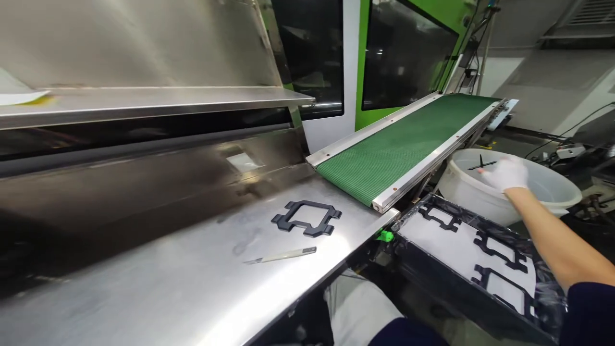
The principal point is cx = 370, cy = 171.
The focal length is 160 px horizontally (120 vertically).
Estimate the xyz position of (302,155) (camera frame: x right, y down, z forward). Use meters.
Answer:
(-0.335, -0.107, 0.770)

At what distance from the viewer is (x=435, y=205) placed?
848 millimetres

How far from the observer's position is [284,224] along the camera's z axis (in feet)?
1.557

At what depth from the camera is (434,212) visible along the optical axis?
0.809 m

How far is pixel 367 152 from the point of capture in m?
0.658

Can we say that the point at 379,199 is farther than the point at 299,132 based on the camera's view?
No

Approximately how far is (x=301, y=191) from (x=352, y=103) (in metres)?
0.627

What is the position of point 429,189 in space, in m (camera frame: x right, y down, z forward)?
(0.728, 0.284, 1.928)

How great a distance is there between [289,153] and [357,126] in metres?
0.440

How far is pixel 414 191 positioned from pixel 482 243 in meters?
0.409

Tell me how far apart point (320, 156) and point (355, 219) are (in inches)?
14.17

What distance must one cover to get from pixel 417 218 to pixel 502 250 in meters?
0.381

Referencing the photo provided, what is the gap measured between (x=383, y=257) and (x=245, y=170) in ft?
3.604

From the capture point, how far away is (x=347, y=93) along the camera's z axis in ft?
2.481

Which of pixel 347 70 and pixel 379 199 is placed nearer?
pixel 379 199

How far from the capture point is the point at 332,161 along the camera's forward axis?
2.104ft

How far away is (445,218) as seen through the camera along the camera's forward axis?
30.96 inches

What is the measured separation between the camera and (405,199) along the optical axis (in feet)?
2.987

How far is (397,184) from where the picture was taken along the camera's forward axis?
0.507 m

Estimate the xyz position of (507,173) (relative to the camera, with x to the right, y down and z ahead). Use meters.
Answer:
(0.399, 0.005, 0.454)

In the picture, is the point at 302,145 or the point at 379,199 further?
the point at 302,145
